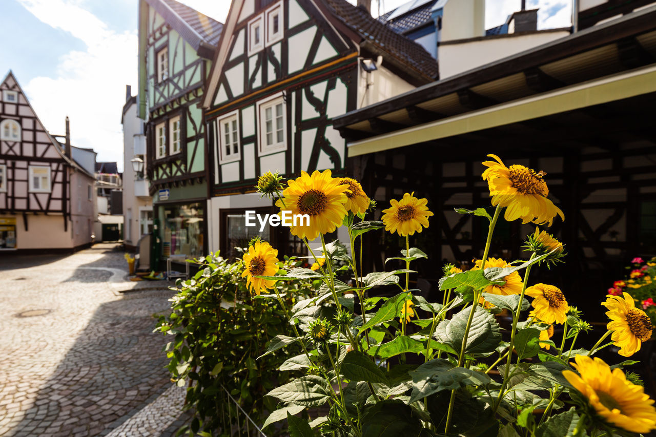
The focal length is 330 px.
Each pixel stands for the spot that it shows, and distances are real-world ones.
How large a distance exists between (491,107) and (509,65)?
0.45 metres

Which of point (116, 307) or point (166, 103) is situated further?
point (166, 103)

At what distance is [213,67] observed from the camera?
9.42 meters

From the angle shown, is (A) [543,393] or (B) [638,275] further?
(B) [638,275]

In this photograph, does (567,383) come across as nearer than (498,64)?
Yes

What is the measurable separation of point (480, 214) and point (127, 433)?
11.6ft

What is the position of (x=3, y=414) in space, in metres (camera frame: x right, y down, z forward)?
(-3.28, 1.98, 3.29)

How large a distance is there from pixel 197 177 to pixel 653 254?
427 inches

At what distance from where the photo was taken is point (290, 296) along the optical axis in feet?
6.79

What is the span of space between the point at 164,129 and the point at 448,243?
1048 centimetres

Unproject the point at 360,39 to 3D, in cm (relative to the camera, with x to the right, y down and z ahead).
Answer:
(58, -326, 594)

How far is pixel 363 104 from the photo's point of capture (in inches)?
247

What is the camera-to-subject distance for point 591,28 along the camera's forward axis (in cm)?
296

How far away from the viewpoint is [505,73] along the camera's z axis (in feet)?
11.6

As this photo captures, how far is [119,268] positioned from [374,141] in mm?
13087

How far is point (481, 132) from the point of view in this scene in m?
4.57

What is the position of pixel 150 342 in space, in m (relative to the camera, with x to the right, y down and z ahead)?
(-2.88, 2.01, 5.30)

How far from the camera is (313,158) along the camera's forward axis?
6.98 meters

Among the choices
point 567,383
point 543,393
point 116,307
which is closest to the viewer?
point 567,383

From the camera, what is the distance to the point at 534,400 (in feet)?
2.62

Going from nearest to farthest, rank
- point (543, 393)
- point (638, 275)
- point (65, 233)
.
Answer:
point (543, 393) → point (638, 275) → point (65, 233)

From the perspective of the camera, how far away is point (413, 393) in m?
0.61

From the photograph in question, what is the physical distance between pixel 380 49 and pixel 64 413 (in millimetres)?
6890
